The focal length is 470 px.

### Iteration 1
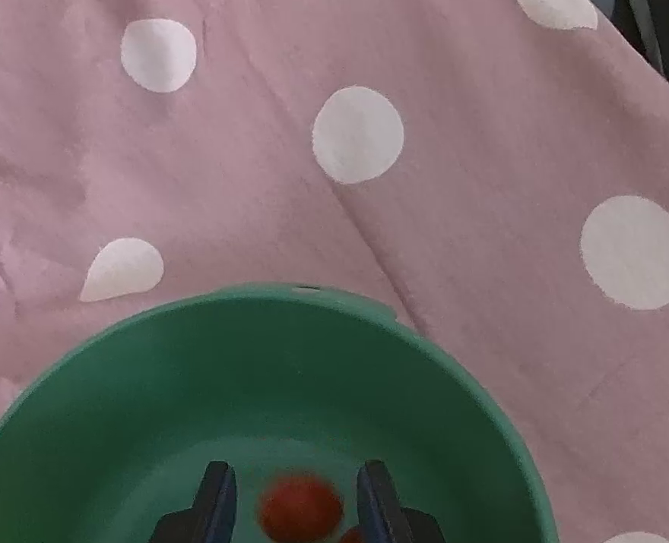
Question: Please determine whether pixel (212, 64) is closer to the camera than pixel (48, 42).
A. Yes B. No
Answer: B


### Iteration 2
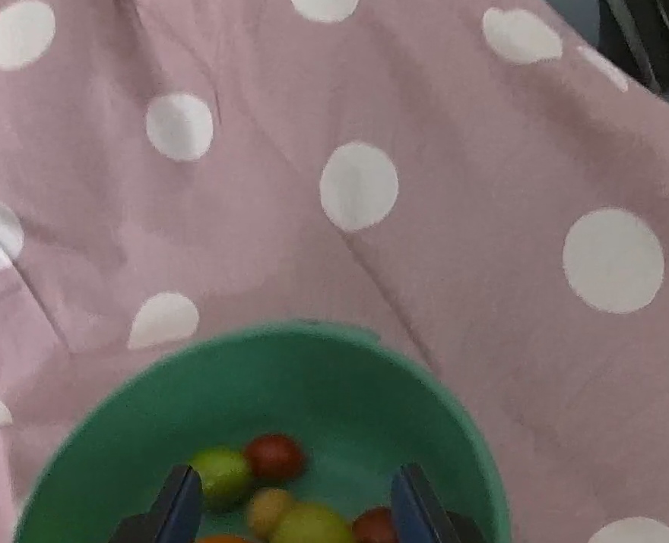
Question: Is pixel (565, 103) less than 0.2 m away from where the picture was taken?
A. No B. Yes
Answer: A

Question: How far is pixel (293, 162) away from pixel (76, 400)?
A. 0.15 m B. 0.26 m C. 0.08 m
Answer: B

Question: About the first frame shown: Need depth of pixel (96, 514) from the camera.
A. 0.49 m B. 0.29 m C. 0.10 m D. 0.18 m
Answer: D

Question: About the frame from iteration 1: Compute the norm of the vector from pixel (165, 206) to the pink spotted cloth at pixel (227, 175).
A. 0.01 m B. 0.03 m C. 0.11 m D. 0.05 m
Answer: D

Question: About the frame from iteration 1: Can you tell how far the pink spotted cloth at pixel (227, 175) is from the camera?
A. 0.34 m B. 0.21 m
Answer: A

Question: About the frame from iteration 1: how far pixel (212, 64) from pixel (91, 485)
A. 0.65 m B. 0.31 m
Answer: B

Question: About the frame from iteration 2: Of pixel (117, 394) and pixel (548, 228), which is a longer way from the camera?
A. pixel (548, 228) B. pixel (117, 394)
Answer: A

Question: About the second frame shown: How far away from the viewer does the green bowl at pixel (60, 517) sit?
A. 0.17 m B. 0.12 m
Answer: A

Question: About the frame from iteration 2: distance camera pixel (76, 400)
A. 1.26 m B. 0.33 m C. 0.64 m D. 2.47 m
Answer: B

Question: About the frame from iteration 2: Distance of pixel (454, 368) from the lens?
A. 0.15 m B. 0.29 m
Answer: B

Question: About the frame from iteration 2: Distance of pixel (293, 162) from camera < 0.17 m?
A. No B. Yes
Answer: A

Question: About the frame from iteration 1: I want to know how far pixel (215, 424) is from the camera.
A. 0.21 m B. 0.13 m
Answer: A

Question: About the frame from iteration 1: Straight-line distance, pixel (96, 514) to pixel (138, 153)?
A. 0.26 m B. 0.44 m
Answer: A

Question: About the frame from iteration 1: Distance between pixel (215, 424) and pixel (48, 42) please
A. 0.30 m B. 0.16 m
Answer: A

